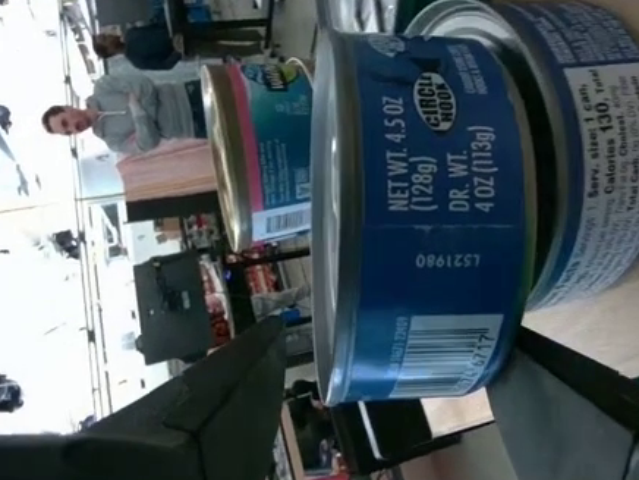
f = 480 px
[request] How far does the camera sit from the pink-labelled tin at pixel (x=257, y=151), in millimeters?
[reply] 192
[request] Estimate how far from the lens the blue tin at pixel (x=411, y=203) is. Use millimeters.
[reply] 78
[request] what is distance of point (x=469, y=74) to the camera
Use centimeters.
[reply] 8.8
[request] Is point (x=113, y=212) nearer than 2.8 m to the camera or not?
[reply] no
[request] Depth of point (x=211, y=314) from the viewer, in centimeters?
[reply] 301.4
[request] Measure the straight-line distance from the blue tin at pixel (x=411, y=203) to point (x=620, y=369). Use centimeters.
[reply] 9.2
